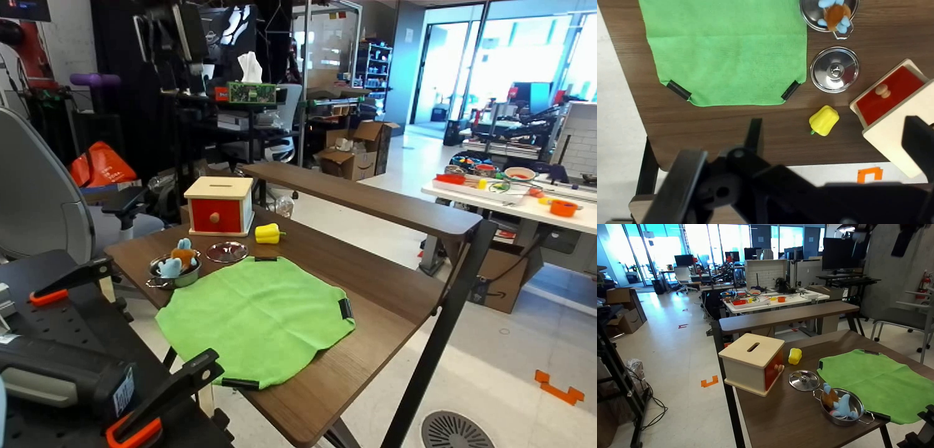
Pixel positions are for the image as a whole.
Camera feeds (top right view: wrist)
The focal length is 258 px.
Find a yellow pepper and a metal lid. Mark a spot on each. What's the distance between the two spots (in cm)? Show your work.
Yellow pepper: pixel (824, 120), depth ≈ 52.3 cm
Metal lid: pixel (834, 70), depth ≈ 50.8 cm
Offset across the image ≈ 10.4 cm
Depth offset = 52.3 - 50.8 = 1.5 cm
Total distance = √(offset across the image² + depth offset²) = √(10.4² + 1.5²) = 10.5 cm
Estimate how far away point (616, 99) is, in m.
1.325
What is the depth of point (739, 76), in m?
0.518
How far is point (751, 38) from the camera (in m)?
0.479
